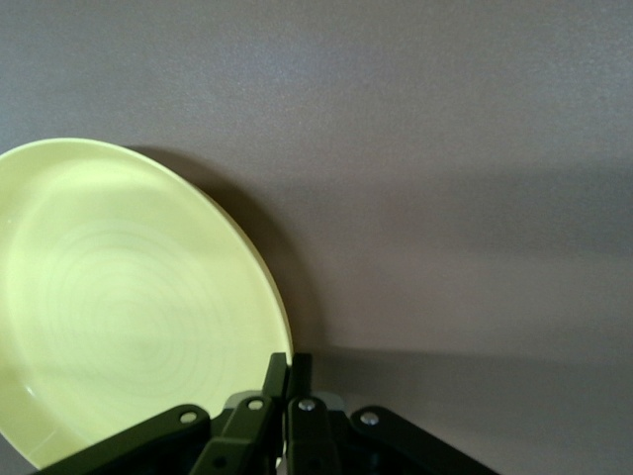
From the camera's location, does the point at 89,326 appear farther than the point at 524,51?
Yes

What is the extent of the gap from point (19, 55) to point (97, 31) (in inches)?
1.66

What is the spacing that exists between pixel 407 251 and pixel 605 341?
77 mm

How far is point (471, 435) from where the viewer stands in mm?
158

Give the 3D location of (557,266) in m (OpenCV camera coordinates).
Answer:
(0.085, 0.010, 0.135)

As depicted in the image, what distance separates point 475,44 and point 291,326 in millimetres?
127

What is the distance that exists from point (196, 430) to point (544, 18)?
16.2cm

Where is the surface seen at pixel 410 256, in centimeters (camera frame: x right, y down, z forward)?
(3.5, 0.7, 14.7)

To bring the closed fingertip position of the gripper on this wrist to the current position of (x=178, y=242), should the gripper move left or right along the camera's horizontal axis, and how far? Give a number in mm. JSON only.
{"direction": "left", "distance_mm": 50}

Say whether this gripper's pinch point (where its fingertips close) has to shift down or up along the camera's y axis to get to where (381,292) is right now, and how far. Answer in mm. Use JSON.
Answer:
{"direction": "up", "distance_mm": 39}

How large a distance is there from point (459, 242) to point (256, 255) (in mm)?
76

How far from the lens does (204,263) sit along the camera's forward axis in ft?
0.54

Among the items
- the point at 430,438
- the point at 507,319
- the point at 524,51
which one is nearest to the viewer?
the point at 430,438

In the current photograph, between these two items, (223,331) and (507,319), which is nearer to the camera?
(507,319)

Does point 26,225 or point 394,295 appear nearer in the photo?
point 394,295

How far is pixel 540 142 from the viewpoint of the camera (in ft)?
0.42

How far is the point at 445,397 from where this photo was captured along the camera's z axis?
0.16 metres

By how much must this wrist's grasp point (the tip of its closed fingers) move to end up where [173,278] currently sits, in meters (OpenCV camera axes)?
(-0.055, -0.042, 0.009)

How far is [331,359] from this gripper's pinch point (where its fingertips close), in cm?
1.8

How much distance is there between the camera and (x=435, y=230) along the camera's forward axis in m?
0.14

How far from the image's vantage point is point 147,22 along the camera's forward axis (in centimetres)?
14.9

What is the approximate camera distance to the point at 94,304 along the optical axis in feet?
0.62

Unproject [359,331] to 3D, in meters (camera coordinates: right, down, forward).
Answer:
(0.017, 0.038, 0.159)

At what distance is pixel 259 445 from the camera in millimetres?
95

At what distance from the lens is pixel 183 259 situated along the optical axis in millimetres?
168

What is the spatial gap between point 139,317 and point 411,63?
0.16 metres

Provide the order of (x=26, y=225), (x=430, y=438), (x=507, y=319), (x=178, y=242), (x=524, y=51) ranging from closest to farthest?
(x=430, y=438) < (x=524, y=51) < (x=507, y=319) < (x=178, y=242) < (x=26, y=225)
